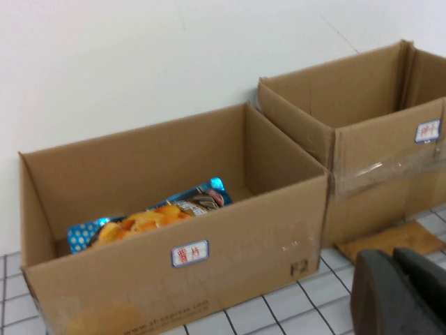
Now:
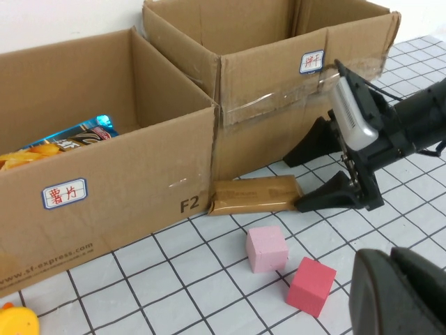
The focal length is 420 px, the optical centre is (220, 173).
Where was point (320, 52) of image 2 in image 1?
[437, 122]
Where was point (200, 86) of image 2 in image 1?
[312, 155]
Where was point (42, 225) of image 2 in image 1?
[168, 281]
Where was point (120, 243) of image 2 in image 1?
[232, 302]
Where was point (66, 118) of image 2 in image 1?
[185, 181]
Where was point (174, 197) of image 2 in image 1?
[285, 260]
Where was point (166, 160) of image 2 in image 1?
[279, 225]
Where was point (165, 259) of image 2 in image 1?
[275, 322]
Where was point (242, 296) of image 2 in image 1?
out of view
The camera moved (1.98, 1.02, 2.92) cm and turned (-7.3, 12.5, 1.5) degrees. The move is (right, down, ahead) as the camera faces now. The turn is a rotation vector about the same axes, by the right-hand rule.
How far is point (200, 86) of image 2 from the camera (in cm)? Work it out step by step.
Match in image 1: (312, 155)
Lens distortion: small
Corrected for the turn = (312, 155) rotated by (7.3, -12.5, -1.5) degrees = (218, 100)
Shift in x = 218 - 200 = 18 px
Pixels from centre = 218 - 220 = -2 px
Depth = (focal length * move right - pixels from centre * move ahead) / shift = (420 * 1.98 - (-2) * 2.92) / 18 = (831.6 - (-5.84)) / 18 = 837.44 / 18 = 46.5 cm
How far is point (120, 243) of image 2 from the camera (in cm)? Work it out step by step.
Match in image 1: (232, 302)
Lens distortion: small
Corrected for the turn = (232, 302) rotated by (7.3, -12.5, -1.5) degrees = (143, 248)
Shift in x = 143 - 120 = 23 px
Pixels from centre = 143 - 220 = -77 px
Depth = (focal length * move right - pixels from centre * move ahead) / shift = (420 * 1.98 - (-77) * 2.92) / 23 = (831.6 - (-224.84)) / 23 = 1056.44 / 23 = 45.9 cm
